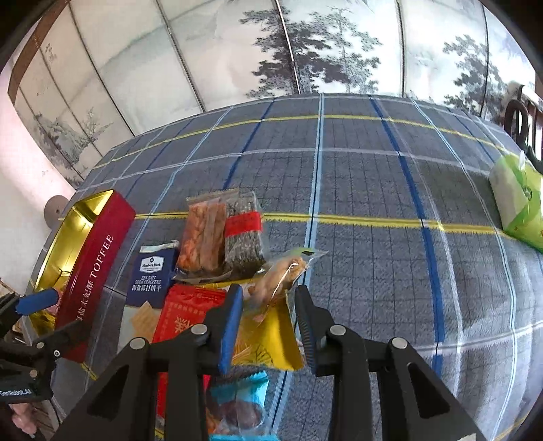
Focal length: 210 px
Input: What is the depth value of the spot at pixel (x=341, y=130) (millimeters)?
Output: 260
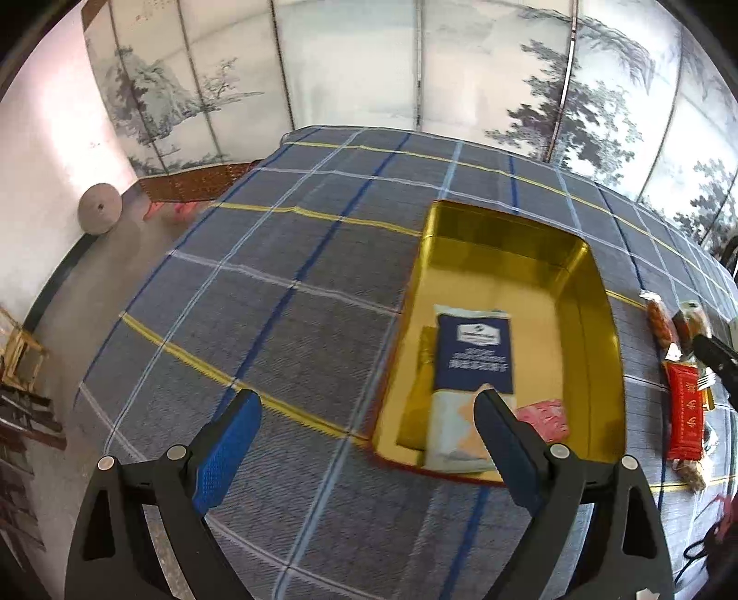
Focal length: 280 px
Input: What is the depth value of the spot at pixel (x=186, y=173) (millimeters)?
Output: 1278
